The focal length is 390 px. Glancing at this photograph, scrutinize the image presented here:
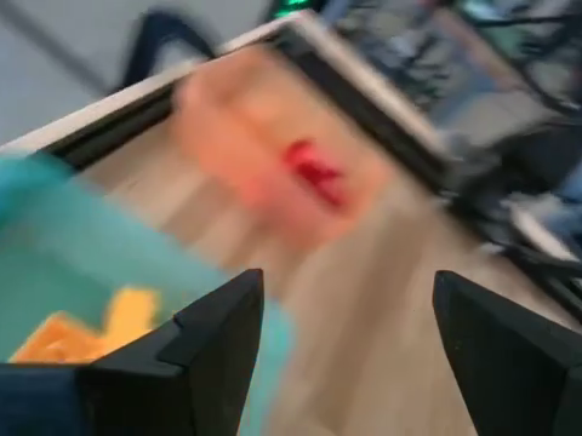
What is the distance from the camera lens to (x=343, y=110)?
1.745 feet

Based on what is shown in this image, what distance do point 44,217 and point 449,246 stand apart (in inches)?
17.33

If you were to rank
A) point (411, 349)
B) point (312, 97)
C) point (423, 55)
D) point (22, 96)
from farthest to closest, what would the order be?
1. point (423, 55)
2. point (22, 96)
3. point (312, 97)
4. point (411, 349)

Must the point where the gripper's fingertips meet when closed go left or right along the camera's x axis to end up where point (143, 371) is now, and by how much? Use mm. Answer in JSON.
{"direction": "left", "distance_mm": 39}

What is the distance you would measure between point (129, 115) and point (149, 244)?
0.498 ft

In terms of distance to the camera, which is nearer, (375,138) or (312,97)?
(312,97)

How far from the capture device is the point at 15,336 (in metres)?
0.226

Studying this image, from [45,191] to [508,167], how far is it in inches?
19.99

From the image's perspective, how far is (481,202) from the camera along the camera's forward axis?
539mm

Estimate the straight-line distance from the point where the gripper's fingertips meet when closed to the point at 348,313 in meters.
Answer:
0.259

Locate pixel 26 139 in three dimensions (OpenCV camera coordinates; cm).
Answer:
(-18.0, -5.3, 28.0)

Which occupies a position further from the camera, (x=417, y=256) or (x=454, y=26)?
(x=454, y=26)

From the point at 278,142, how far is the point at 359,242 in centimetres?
14.0

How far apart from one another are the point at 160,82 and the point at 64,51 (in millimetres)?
1424

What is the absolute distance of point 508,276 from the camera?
541 millimetres

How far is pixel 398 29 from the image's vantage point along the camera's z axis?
215.2 centimetres

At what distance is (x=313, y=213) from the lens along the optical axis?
0.327m

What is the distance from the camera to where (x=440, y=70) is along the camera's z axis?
2169 millimetres

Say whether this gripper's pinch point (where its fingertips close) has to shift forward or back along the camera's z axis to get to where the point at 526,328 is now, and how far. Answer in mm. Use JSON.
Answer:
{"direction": "back", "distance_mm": 40}

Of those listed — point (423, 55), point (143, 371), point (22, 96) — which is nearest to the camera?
point (143, 371)

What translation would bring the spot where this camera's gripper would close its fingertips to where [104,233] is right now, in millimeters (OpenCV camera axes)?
(-129, -11, 135)

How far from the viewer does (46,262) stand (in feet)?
0.834

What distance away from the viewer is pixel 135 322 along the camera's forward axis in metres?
0.225

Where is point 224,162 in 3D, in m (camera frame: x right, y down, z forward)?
(-0.056, -0.048, 0.346)

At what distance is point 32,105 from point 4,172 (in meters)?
1.332

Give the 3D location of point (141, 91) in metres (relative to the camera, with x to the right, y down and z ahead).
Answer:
(-0.130, -0.111, 0.354)
